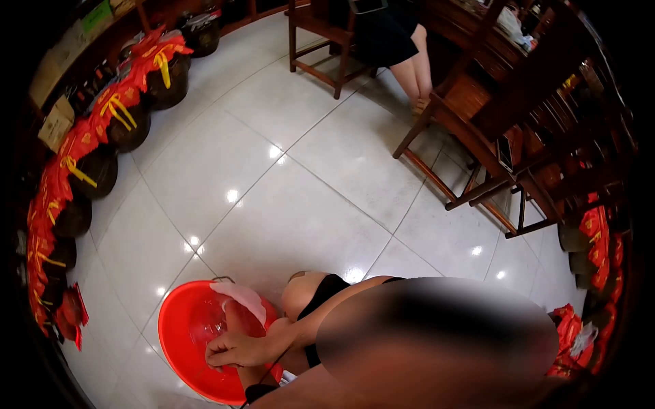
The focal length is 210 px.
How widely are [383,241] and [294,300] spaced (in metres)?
0.56

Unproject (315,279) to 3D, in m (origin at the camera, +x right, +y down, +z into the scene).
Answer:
(-0.020, 0.143, 0.384)

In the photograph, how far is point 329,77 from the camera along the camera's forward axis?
1061 millimetres

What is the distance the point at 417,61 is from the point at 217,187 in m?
1.04

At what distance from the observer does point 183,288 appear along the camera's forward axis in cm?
43.2

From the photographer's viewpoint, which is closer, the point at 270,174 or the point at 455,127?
the point at 455,127

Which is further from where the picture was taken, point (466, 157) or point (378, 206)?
point (466, 157)

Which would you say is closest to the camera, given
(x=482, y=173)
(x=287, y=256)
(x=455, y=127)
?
(x=455, y=127)

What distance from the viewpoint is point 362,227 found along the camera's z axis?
0.83 m

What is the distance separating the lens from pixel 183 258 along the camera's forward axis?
69.6 cm

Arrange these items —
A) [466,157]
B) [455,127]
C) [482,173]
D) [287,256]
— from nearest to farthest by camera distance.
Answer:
[455,127]
[287,256]
[482,173]
[466,157]

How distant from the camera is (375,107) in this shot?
1.04 m

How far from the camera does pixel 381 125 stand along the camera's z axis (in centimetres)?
102.3

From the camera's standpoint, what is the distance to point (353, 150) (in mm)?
958

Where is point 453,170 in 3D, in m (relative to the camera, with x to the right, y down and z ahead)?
(0.672, -0.180, 0.945)

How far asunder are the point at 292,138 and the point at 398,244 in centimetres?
66.4

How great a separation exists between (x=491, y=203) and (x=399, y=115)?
2.397 ft

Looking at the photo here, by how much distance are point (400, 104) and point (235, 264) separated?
1.17m

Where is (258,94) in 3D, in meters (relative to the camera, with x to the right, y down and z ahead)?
(-0.366, -0.597, 0.975)

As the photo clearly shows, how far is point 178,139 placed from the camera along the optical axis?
32.37 inches

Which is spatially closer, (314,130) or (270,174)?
(270,174)

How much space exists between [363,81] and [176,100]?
113.4 centimetres

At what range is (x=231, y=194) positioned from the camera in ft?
2.60
